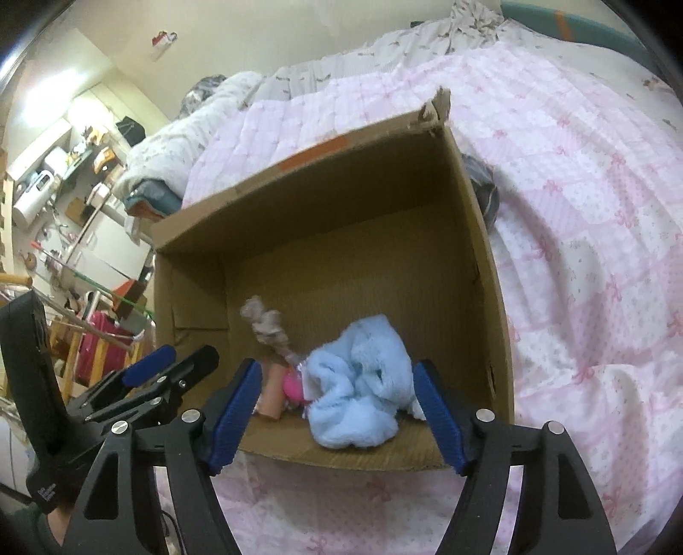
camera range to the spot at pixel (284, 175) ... 0.15 m.
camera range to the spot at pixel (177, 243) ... 0.21 m.
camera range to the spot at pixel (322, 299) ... 0.25 m.
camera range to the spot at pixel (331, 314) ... 0.24 m.
